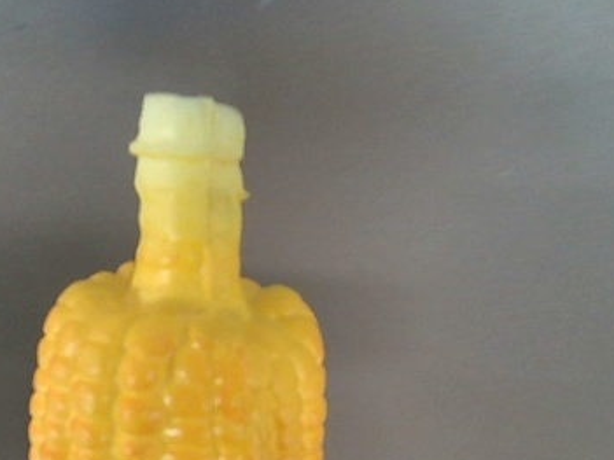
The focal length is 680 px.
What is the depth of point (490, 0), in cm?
17.9
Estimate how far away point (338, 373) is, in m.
0.246
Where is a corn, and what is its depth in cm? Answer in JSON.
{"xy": [177, 425], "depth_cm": 10.7}
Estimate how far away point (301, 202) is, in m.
0.218
